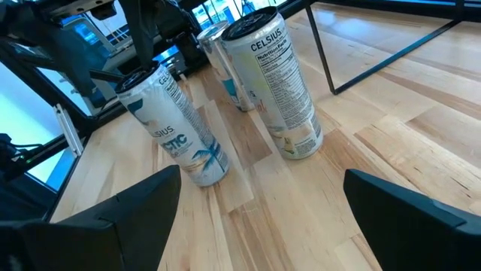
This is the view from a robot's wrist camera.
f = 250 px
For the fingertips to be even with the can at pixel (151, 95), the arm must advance 13 cm.
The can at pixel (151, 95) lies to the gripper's left.
